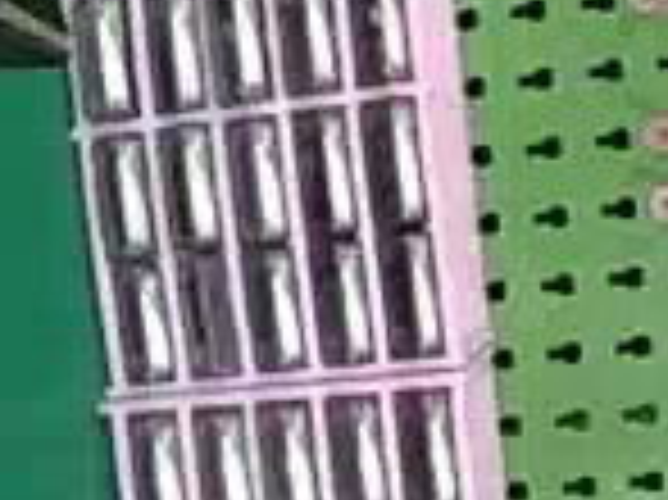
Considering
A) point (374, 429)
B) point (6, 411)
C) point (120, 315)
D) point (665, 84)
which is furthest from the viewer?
point (665, 84)

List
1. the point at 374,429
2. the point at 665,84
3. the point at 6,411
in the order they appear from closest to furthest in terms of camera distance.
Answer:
the point at 6,411
the point at 374,429
the point at 665,84

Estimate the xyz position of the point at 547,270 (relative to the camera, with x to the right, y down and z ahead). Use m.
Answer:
(0.156, 0.015, 0.702)

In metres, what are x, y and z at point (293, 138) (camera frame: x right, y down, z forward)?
(-0.022, -0.065, 0.591)

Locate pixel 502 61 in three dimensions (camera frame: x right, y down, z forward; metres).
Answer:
(0.123, -0.137, 0.712)

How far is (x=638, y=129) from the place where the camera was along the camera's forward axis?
26.91 inches

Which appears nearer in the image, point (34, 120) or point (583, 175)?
point (34, 120)

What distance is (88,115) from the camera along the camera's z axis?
0.625 meters

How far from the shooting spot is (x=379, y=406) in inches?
22.73

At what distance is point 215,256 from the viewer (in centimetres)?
60.5

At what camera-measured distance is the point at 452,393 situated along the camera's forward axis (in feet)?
1.870

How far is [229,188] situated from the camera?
60.0 cm

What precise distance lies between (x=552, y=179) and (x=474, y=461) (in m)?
0.227

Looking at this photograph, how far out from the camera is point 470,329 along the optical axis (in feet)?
2.060

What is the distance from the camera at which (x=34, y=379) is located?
56.1 cm

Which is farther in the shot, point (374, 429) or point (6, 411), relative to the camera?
point (374, 429)

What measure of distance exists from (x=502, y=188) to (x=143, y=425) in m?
0.297

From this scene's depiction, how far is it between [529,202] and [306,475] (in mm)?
260

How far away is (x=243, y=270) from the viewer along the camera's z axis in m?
0.598

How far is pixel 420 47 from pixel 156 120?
16.4cm

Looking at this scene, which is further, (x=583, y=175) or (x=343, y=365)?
(x=583, y=175)

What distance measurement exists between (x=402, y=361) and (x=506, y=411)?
16.7 centimetres

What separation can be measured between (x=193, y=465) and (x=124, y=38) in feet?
0.849
